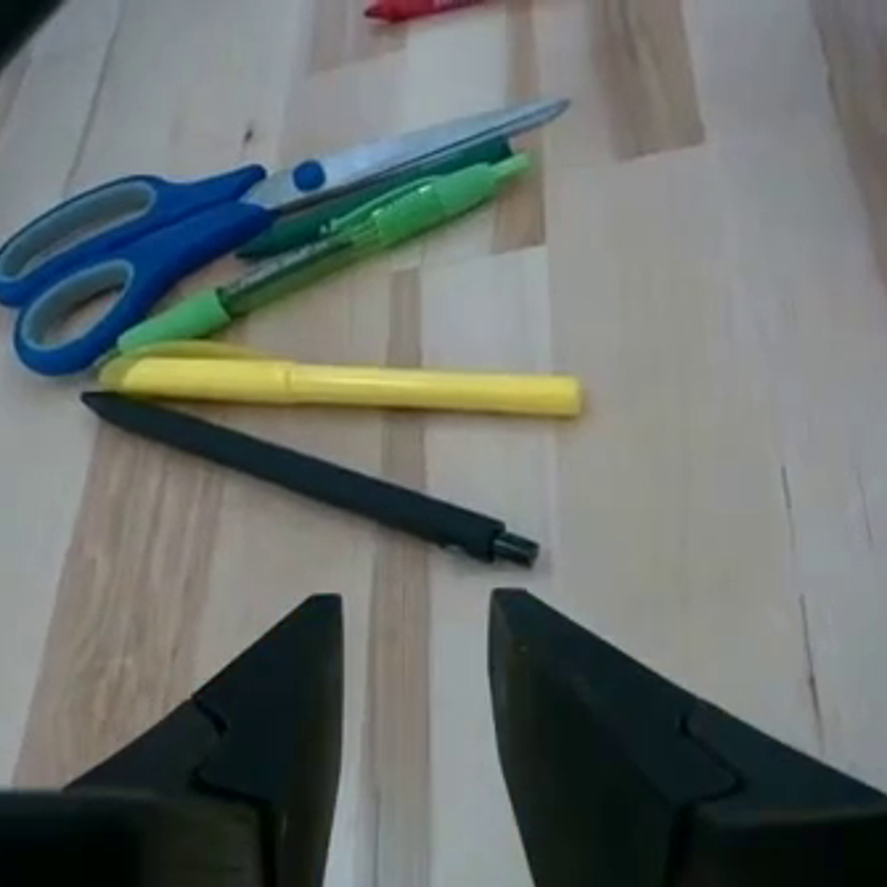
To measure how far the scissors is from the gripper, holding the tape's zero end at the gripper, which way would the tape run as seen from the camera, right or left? left
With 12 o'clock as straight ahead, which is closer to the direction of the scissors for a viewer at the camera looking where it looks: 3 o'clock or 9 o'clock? 9 o'clock
